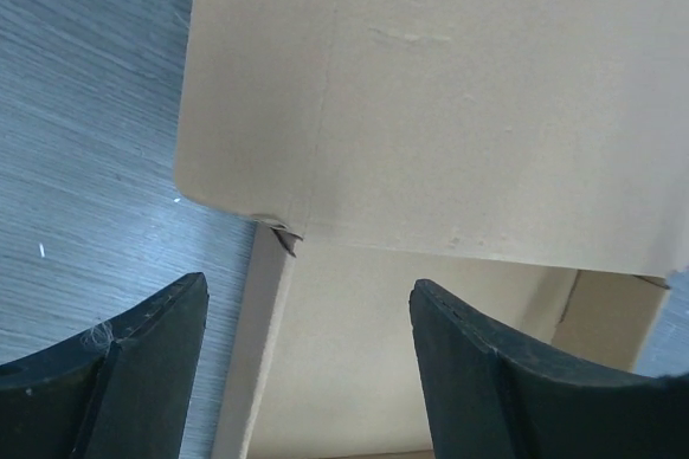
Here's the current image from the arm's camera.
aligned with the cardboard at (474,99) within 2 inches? No
